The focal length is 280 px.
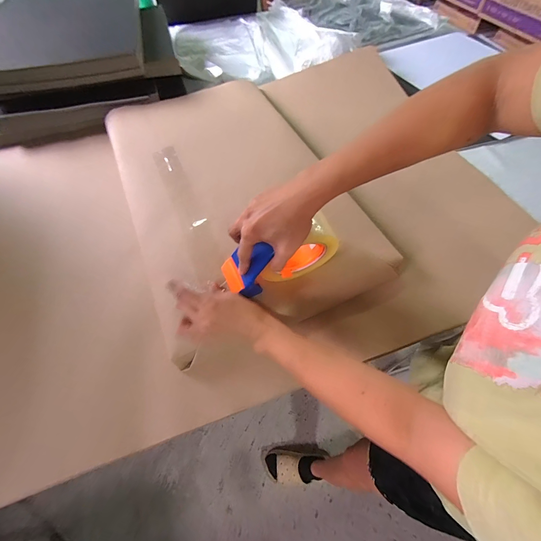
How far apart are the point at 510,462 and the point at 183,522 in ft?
3.783

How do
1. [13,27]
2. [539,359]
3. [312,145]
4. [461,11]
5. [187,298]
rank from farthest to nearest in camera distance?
[461,11]
[13,27]
[312,145]
[187,298]
[539,359]

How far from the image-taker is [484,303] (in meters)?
0.246

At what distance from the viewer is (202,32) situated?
0.969m

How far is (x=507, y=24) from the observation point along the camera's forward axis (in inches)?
51.52

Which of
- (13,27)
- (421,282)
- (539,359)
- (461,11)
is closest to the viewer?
(539,359)

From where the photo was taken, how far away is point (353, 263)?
43.9cm

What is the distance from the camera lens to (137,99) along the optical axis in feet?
2.237

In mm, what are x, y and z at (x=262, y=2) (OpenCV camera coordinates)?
(-51, -1694, 1772)

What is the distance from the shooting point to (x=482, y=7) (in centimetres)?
135.1

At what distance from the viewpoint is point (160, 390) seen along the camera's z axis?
0.407 metres

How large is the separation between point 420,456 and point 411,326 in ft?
0.715

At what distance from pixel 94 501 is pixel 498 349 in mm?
1299

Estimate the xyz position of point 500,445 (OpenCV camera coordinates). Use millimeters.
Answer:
(154, 117, 188)

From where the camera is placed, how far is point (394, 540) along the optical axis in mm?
884

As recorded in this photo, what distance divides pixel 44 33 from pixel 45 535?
1.656 metres

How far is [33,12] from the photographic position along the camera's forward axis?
906 mm

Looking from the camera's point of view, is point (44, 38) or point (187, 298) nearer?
point (187, 298)

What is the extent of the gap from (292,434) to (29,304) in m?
0.944

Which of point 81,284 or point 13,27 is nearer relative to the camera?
point 81,284

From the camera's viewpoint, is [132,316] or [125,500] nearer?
[132,316]

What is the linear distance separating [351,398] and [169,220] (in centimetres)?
40.4

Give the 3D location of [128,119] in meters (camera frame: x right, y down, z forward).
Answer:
(-0.325, -0.344, 0.640)
